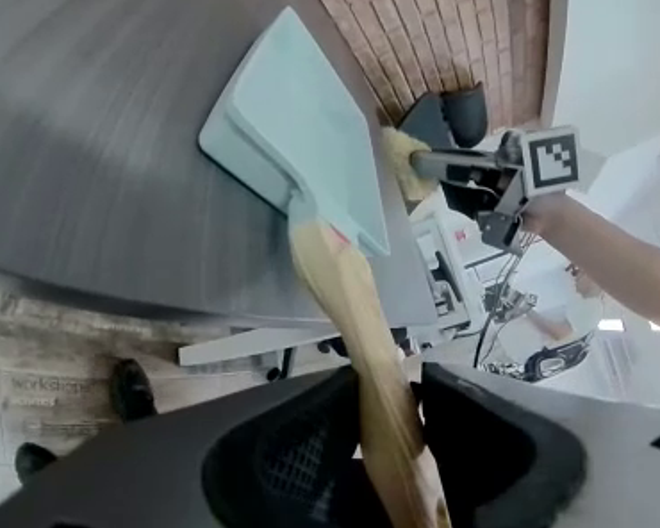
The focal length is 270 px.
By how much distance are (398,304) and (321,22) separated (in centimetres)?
60.5

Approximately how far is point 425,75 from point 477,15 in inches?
10.69

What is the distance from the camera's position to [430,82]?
800 mm

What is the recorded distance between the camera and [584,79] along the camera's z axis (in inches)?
23.18

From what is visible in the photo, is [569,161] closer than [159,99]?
No

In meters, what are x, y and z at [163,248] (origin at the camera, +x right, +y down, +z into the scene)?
(-0.064, -0.005, 0.098)

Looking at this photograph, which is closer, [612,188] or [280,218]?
[280,218]

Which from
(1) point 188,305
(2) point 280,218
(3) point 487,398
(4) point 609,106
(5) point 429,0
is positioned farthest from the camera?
(4) point 609,106

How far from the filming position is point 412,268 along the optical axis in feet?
1.492

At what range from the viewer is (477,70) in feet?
2.435

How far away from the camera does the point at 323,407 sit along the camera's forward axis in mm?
79

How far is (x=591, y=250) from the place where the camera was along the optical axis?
0.221 metres

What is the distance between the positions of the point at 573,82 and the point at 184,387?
67.12 inches

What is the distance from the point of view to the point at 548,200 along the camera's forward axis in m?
0.235

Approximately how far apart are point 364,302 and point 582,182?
0.887 ft

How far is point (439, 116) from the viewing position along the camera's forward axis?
2.769 feet

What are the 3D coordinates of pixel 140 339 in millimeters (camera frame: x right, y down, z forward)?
(-541, 219, 709)
